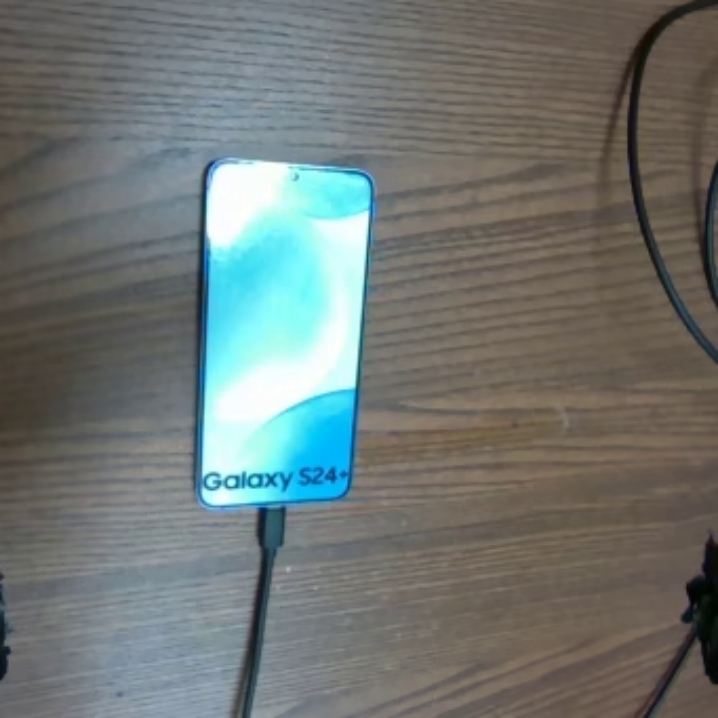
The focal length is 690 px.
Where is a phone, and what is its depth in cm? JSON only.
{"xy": [285, 211], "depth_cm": 29.9}
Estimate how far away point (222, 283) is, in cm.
29.7
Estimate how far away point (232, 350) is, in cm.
30.6
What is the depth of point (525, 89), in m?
0.333
